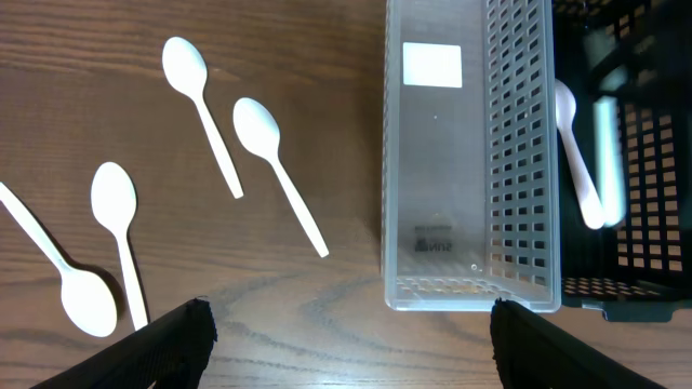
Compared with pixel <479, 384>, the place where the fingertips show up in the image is higher.
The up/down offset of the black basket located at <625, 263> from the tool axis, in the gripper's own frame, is 129 millimeters down.
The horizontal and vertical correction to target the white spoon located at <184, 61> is 157 millimeters to the left and 41 millimeters up.
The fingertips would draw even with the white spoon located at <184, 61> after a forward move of 283 millimeters.
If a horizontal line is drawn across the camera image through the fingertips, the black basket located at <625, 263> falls above it.
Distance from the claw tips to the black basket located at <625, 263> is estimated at 349 millimeters.
